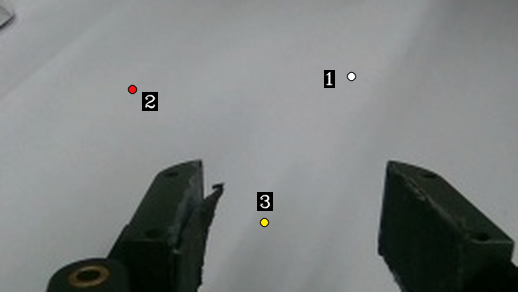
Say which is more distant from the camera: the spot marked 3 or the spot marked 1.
spot marked 1

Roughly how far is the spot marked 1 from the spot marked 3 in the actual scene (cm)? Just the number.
9.4

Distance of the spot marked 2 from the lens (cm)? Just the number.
21.5

